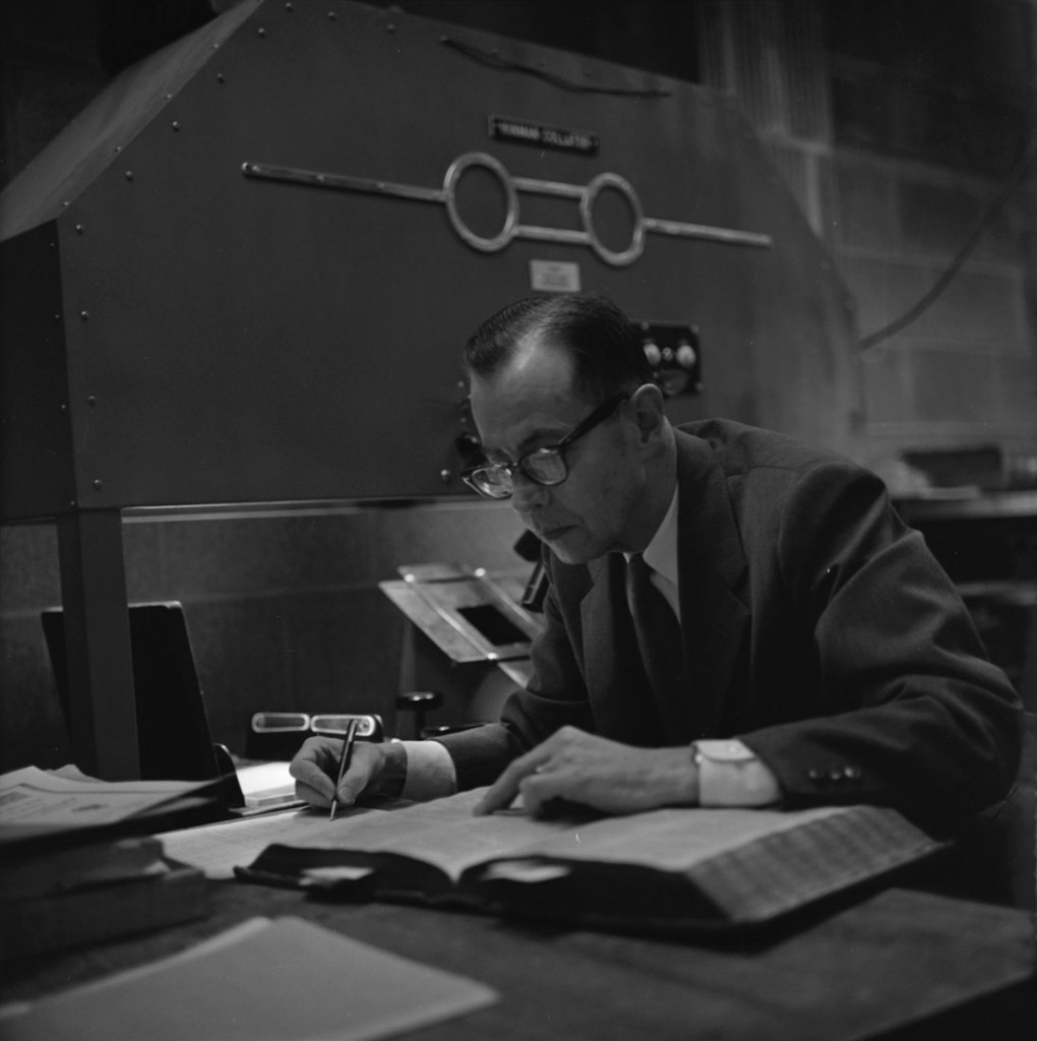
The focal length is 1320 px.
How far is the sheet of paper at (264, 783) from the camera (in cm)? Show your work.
Edge pixels: (241, 790), (294, 780)
Actual size: about 6.7 cm
Apparent size = sqrt((294 - 241)^2 + (790 - 780)^2) = 54 px
Distance = focal length * actual size / apparent size = 1320 * 6.7 / 54 = 163.8 cm
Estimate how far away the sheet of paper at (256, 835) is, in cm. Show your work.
Edge pixels: (165, 856), (389, 811)
Actual size: about 19.9 cm
Apparent size = sqrt((389 - 165)^2 + (856 - 811)^2) = 228 px
Distance = focal length * actual size / apparent size = 1320 * 19.9 / 228 = 115.2 cm
